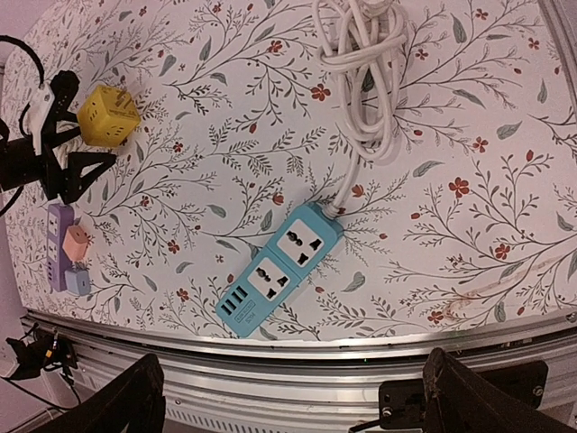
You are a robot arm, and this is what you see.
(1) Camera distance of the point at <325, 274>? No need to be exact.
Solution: 306 millimeters
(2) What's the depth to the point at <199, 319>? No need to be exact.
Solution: 365 millimeters
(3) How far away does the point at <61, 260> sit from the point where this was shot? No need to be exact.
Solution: 428 millimeters
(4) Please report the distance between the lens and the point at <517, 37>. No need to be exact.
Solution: 214 millimeters
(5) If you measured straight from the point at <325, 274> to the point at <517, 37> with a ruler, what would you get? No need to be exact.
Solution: 321 millimeters
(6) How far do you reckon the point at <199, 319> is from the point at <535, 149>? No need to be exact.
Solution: 424 millimeters
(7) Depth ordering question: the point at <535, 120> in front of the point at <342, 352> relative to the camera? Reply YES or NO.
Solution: YES
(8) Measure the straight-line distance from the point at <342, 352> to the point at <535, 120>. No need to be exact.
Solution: 316 millimeters
